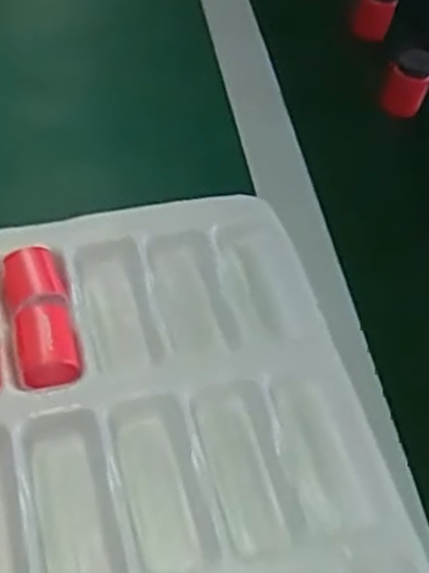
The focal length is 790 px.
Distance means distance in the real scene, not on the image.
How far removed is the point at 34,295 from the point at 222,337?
0.110 m

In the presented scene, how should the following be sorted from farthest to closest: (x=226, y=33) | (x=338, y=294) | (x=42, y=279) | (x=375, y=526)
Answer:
1. (x=226, y=33)
2. (x=338, y=294)
3. (x=42, y=279)
4. (x=375, y=526)

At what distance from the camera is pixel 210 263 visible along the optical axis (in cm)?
48.3

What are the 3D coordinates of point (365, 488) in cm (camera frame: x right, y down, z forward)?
(7.5, 10.1, 40.5)

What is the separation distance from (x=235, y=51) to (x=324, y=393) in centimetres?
33.8

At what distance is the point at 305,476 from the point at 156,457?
7.9cm

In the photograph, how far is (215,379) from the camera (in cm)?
43.6

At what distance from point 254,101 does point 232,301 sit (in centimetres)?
20.2

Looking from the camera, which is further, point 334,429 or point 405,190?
point 405,190

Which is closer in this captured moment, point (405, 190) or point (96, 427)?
point (96, 427)

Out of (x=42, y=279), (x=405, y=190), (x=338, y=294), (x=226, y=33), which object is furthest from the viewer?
(x=405, y=190)

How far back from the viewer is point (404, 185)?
86.1cm

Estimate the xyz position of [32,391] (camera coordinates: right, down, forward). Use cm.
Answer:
(-9.5, 5.5, 40.9)

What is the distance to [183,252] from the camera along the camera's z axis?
486mm

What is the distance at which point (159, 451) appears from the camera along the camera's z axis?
16.71 inches

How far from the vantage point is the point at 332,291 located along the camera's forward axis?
0.501 meters

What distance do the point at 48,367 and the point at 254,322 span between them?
0.398ft

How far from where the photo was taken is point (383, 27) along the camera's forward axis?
66.4cm

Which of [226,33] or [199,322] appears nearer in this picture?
[199,322]

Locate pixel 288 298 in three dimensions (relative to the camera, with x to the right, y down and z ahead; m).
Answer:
(0.043, 0.007, 0.467)

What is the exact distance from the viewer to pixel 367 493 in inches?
15.88

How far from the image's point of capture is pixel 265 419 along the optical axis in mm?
425

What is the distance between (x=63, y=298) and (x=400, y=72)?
1.031 ft
